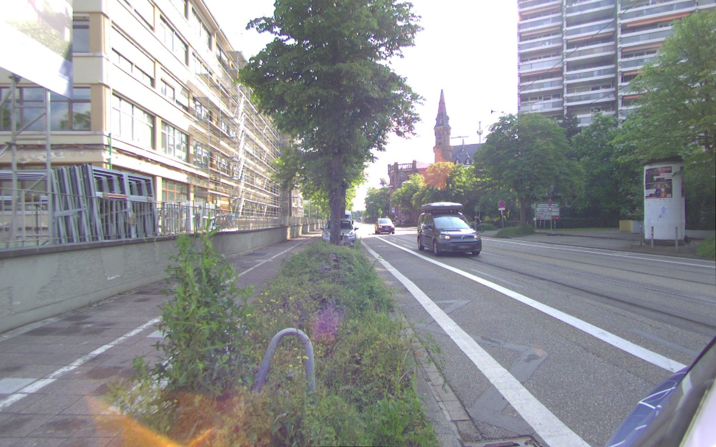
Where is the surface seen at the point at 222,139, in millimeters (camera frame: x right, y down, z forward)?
(-13792, -8044, 38899)

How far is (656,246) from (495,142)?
19.1 m

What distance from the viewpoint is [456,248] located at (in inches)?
566

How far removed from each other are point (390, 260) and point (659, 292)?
863cm

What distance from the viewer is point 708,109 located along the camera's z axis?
14.8 meters

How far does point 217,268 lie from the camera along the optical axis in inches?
439

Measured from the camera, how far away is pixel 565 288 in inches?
294

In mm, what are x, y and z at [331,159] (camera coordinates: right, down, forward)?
(-700, -1882, 12094)

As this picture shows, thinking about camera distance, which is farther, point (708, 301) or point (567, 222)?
point (567, 222)

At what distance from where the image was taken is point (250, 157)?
50.1 metres

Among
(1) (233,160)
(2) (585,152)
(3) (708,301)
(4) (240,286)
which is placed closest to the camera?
(3) (708,301)

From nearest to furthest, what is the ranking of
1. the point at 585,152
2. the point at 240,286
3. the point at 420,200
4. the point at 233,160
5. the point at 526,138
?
the point at 240,286 → the point at 526,138 → the point at 585,152 → the point at 233,160 → the point at 420,200

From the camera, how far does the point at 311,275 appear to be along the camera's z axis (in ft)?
21.9

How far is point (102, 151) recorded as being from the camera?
2070cm

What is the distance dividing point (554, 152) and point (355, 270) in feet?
113

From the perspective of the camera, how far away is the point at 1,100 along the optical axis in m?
5.86

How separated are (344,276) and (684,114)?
19479mm

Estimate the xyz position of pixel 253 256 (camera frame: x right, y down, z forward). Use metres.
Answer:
(-4.14, 1.48, 15.31)

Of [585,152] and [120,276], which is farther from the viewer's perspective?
[585,152]

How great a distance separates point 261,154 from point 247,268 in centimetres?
4960

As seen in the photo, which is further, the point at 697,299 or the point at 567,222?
the point at 567,222

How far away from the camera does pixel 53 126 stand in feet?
95.8

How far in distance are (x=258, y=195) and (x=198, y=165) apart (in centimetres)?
2147
